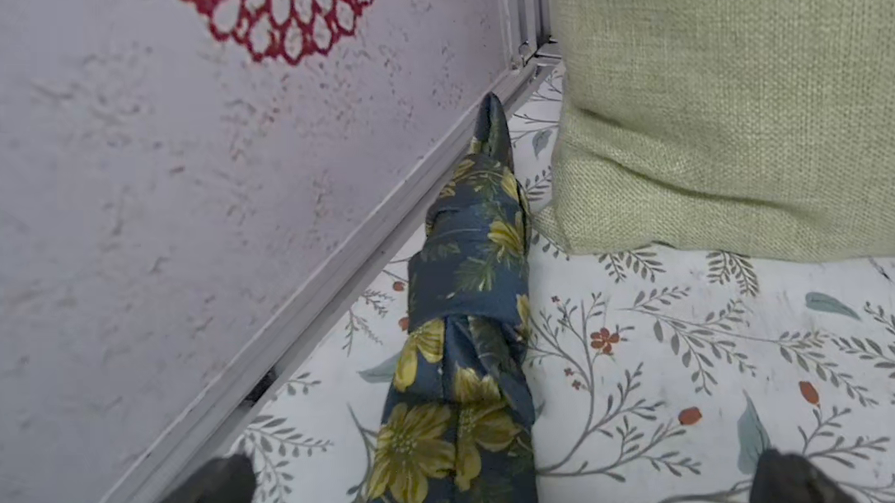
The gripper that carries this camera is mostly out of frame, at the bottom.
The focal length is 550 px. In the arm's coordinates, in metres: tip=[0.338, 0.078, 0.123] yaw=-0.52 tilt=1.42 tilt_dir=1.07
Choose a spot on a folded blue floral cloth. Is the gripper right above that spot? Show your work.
Folded blue floral cloth: pixel (461, 410)
Spot straight below the gripper: below the picture
Offset right in the picture: about -0.035 m
Offset up in the picture: about 0.084 m
Picture right, in the arm's axes = (cos(yaw), sin(yaw)) = (cos(-0.52), sin(-0.52)) = (0.868, -0.497)
Picture up, in the arm's axes = (-sin(yaw), cos(yaw)) = (0.497, 0.868)
Move = offset right * picture right + offset up * picture up = -0.035 * (0.868, -0.497) + 0.084 * (0.497, 0.868) = (0.011, 0.090) m
New position = tip + move = (0.338, 0.078) + (0.011, 0.090) = (0.349, 0.168) m
Length of the move = sqrt(0.011^2 + 0.090^2) = 0.091 m
Lined up (within 0.02 m)? 0.091 >= 0.02, so no
